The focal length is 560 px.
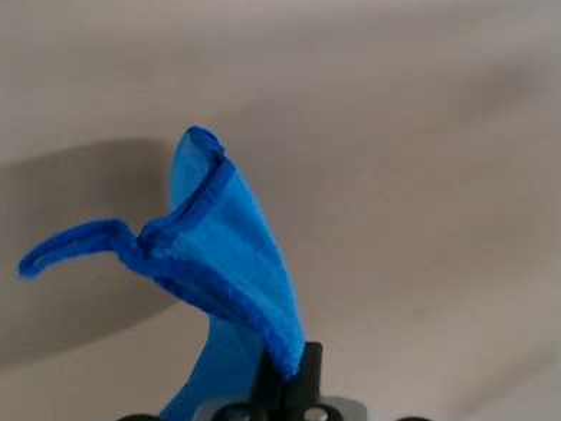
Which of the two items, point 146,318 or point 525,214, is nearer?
point 146,318

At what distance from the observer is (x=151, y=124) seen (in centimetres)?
41.9

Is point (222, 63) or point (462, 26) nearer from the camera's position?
point (222, 63)

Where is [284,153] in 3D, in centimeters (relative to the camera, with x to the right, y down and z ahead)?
(0.4, -4.9, 47.5)

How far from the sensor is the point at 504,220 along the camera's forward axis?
0.626 m

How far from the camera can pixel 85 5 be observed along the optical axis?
0.378 m

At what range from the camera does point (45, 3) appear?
1.207 feet

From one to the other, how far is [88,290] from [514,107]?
463mm

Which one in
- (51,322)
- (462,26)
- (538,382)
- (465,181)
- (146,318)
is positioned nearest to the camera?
(51,322)

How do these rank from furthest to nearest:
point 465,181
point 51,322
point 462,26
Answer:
point 465,181, point 462,26, point 51,322

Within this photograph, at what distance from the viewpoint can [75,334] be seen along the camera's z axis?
434 millimetres

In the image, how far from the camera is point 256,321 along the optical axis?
136 millimetres

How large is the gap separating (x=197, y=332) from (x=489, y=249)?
1.139 feet

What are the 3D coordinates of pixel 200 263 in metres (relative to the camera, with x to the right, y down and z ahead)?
(-0.019, 0.012, 0.134)

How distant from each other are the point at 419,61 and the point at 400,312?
0.259 metres

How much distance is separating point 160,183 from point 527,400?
1.940 ft

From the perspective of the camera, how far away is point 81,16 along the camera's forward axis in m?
0.379

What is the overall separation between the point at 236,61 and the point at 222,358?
300 mm

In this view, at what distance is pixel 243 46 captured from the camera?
43.5cm

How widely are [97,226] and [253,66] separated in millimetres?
281

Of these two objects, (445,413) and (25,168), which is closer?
(25,168)

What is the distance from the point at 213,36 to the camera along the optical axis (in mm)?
423

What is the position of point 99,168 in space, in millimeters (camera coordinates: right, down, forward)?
(-129, -30, 410)
